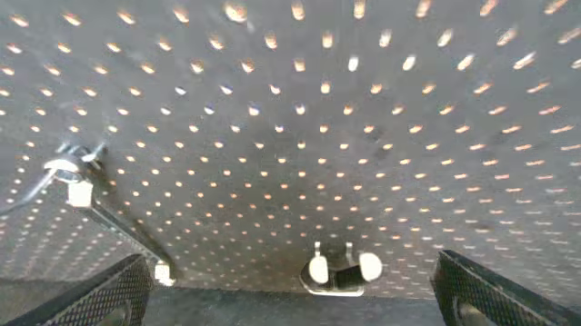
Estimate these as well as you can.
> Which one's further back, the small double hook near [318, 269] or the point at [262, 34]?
The small double hook near [318, 269].
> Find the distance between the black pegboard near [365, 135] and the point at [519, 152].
89 millimetres.
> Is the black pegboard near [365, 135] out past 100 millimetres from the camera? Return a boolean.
True
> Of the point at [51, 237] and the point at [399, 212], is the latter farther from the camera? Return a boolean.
False
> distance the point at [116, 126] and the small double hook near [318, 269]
151 millimetres.
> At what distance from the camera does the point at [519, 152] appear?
169 millimetres.
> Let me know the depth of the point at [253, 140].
177 millimetres.
